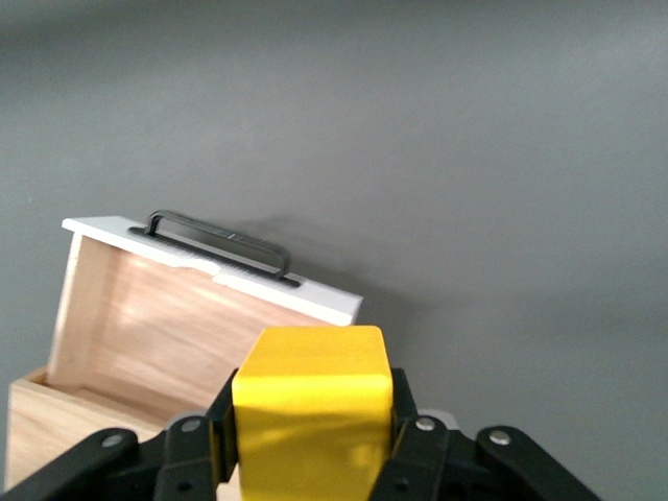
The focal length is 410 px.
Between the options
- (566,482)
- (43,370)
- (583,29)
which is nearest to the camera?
(566,482)

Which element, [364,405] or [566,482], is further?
[364,405]

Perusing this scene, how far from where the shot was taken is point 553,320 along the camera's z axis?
0.517 meters

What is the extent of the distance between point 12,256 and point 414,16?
2.320ft

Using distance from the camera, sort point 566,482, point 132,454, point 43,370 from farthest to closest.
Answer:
point 43,370, point 132,454, point 566,482

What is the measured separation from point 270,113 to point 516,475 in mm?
511

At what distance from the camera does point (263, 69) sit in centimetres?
51.9

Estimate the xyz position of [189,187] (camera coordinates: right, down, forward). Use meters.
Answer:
(-0.209, -0.092, 0.571)

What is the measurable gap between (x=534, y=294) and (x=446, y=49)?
0.323 meters

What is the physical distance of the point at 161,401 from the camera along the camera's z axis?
507mm

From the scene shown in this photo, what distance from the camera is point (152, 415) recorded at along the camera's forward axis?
0.512 meters

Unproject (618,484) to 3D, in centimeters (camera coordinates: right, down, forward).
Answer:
(38.3, 31.7, 54.6)

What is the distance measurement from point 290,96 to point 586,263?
427 millimetres

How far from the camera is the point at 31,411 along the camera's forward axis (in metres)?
0.471

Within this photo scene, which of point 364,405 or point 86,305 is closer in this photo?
point 364,405

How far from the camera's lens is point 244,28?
51.3 centimetres

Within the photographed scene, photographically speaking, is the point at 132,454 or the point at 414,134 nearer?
the point at 132,454

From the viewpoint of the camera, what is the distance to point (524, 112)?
47.5 centimetres

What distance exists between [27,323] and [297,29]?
641 millimetres

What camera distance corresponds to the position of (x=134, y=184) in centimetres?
58.7

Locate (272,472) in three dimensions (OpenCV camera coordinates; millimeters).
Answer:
(-21, 71, 129)

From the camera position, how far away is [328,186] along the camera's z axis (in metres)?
0.535

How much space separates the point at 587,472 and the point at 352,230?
18.27 inches
